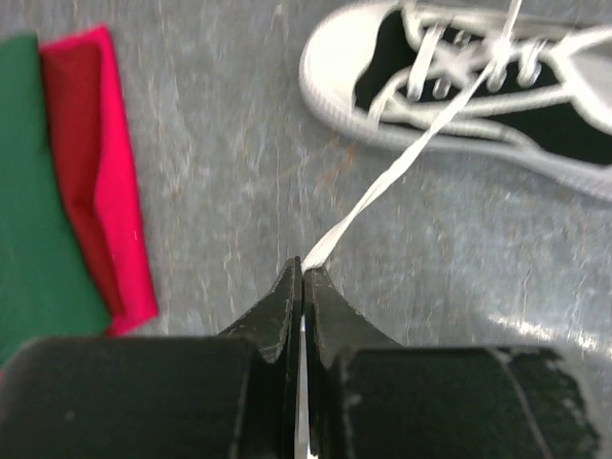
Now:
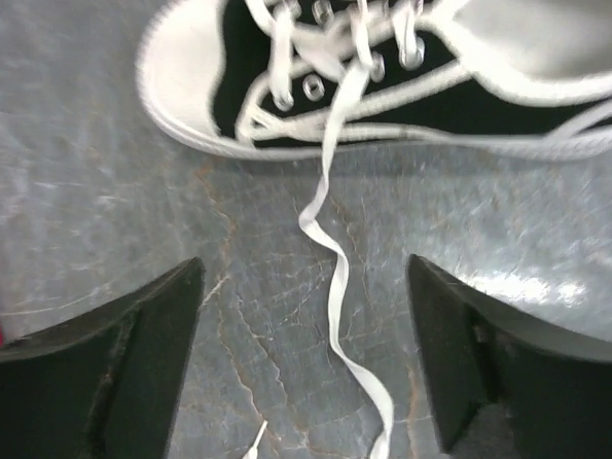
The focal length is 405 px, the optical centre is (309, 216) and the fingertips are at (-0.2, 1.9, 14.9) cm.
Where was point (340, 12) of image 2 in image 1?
[476, 42]
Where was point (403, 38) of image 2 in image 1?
[526, 62]
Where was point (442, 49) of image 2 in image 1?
[550, 76]
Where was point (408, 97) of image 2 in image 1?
[516, 106]
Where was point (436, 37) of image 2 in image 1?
[549, 67]
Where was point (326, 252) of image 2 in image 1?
[418, 252]
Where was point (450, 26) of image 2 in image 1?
[563, 60]
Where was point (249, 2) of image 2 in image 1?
[406, 21]
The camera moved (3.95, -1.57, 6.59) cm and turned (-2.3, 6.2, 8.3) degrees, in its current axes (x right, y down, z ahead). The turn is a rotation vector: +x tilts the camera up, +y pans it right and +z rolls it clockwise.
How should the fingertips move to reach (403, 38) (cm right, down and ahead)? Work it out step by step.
Match in image 1: (526, 62)
Lens distortion: small
Without the rotation = (526, 62) rotated by (2.3, -6.2, -8.3) degrees = (451, 25)
Shift in x = 451 - 403 = 48 px
Pixels from centre = 451 - 309 = 142 px
Depth = (focal length * move right - pixels from centre * move ahead) / shift = (405 * 3.95 - 142 * 6.59) / 48 = (1599.75 - 935.78) / 48 = 663.97 / 48 = 13.8 cm
Right of the camera = (x - centre x) * depth / focal length = (403 - 309) * 13.8 / 405 = 3.2 cm
Down from the camera = (y - centre y) * depth / focal length = (38 - 216) * 13.8 / 405 = -6.1 cm
Offset = (right, down, depth) - fingertips = (3.2, -6.1, 13.8) - (-0.2, 1.9, 14.9) = (3.4, -8.0, -1.1) cm
Between the fingers? no
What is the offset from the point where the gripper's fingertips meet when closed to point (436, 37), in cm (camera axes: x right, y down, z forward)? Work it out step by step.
Match in image 1: (549, 67)
Lens distortion: too large to triangulate
Depth ~ 13.8 cm
Right of the camera = (x - centre x) * depth / focal length = (436 - 309) * 13.8 / 405 = 4.3 cm
Down from the camera = (y - centre y) * depth / focal length = (37 - 216) * 13.8 / 405 = -6.1 cm
Offset = (right, down, depth) - fingertips = (4.3, -6.1, 13.8) - (-0.2, 1.9, 14.9) = (4.5, -8.0, -1.1) cm
Between the fingers? no
